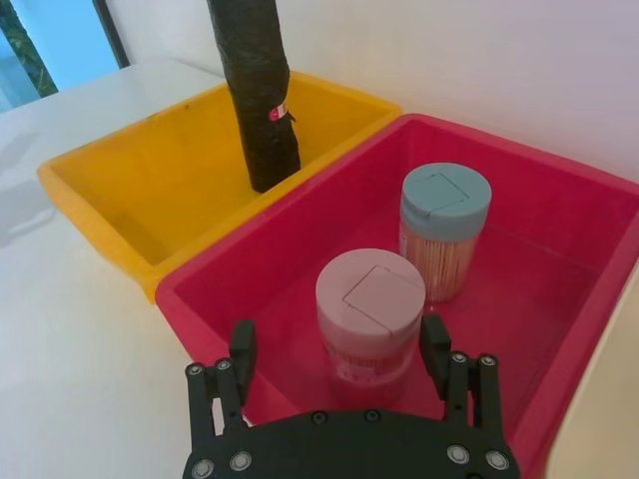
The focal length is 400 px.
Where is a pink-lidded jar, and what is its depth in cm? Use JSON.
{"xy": [369, 310], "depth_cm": 17.2}
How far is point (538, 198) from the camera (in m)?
0.274
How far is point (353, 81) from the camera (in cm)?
42.7
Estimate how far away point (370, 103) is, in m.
0.339
